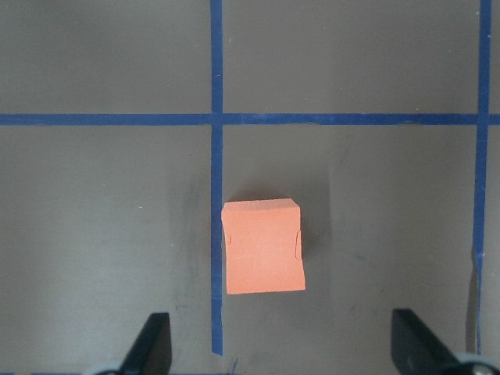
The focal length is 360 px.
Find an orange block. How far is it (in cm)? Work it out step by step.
Pixel: (261, 228)
Opposite edges: (226, 248), (300, 243)
Span in pixels = sqrt((300 - 226)**2 + (248 - 243)**2) = 74 px
Physical span ~ 5.5 cm
Distance = focal length * physical span / span in pixels = 360 * 5.5 / 74 = 26.8 cm
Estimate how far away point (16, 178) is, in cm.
32.0
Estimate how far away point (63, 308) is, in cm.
32.9
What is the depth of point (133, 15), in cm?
31.0
